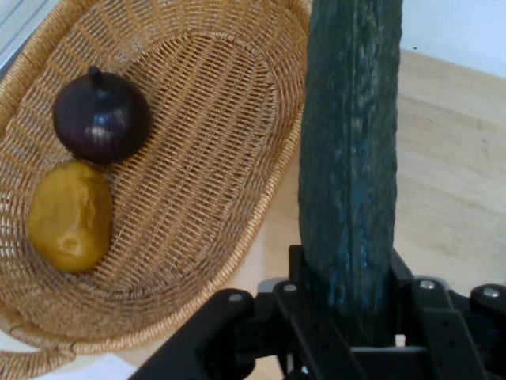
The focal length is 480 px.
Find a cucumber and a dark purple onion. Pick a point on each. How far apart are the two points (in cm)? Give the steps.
Cucumber: pixel (349, 161), depth ≈ 14.6 cm
Dark purple onion: pixel (100, 111), depth ≈ 39.4 cm
Difference in the image plane ≈ 16.4 cm
Depth difference = 39.4 - 14.6 = 24.8 cm
Straight-line distance = √(difference in the image plane² + depth difference²) = √(16.4² + 24.8²) = 29.7 cm
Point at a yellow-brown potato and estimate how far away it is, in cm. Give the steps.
Position in the image: (71, 210)
Edge pixels: (65, 271), (75, 161)
Size in the image = √((75 - 65)² + (271 - 161)²) = 110 px
True size ≈ 9.1 cm
Depth = focal length · true size / size in the image = 480 · 9.1 / 110 = 39.7 cm
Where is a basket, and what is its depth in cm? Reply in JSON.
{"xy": [217, 66], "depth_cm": 46.8}
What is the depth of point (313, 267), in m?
0.153
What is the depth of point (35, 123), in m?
0.452
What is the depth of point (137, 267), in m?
0.410
